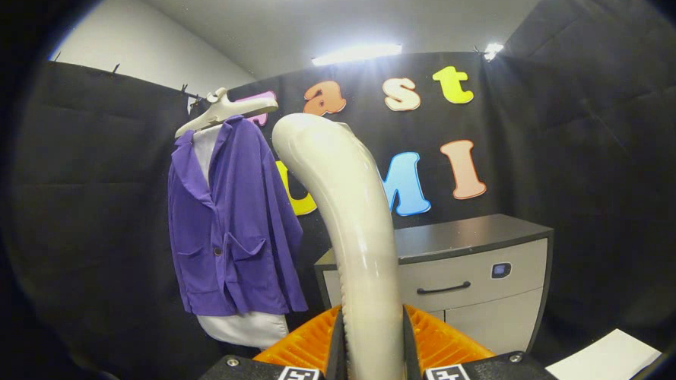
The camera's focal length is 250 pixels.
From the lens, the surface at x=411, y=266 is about forty-four centimetres away.
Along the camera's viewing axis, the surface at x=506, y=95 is eighty-eight centimetres out.
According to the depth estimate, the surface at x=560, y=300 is fifty-nine centimetres from the camera.
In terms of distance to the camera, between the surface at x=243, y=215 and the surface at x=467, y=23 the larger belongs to the surface at x=467, y=23.
